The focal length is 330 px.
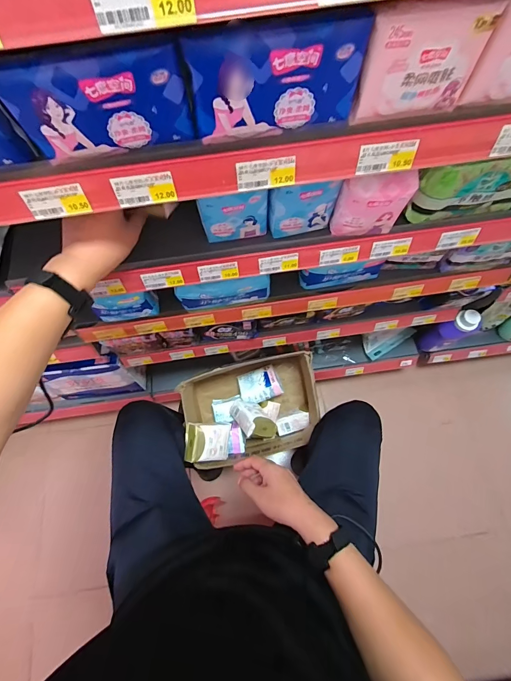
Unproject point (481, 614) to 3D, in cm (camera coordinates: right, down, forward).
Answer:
(83.4, 101.3, 122.5)

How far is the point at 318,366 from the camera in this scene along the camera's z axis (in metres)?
1.091

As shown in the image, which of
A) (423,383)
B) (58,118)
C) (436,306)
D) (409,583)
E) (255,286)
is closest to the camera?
(58,118)

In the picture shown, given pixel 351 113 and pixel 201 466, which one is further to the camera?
pixel 201 466

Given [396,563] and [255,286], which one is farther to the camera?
[396,563]

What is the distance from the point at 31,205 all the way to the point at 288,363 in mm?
831

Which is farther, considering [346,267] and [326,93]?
[346,267]

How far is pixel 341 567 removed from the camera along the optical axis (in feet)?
1.394

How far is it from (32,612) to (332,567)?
3.687ft

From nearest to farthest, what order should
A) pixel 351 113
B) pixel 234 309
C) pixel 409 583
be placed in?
pixel 351 113 → pixel 234 309 → pixel 409 583

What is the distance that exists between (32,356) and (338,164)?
0.376 metres

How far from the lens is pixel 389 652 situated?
36.9 cm

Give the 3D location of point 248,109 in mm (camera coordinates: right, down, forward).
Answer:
(-6, -198, 281)

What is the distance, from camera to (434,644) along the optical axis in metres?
0.374

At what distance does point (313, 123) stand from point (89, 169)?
0.713 feet

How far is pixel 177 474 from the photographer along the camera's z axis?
2.060ft

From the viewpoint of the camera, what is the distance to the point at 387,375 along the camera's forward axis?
1219 millimetres

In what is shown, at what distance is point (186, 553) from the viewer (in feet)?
1.743

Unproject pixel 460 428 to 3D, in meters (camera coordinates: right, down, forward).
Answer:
(0.786, 0.337, 1.269)

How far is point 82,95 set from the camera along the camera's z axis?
0.822 ft

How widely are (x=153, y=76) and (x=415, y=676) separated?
0.618m

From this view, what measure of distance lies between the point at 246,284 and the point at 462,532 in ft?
4.659

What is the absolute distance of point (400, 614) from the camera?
0.388 m
